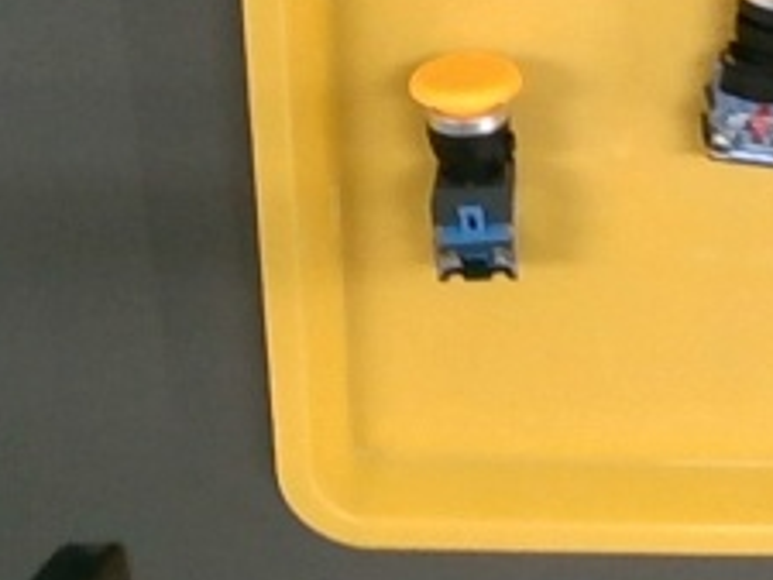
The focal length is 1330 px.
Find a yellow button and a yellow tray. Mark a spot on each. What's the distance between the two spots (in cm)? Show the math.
Yellow button: pixel (462, 84), depth ≈ 46.6 cm
Yellow tray: pixel (716, 365), depth ≈ 54.3 cm
Gap across the image ≈ 14.8 cm
Depth gap = 54.3 - 46.6 = 7.7 cm
Distance = sqrt(gap across the image^2 + depth gap^2) = sqrt(14.8^2 + 7.7^2) = 16.7 cm
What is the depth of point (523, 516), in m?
0.54
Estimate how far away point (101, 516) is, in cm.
57.1
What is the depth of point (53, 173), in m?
0.51
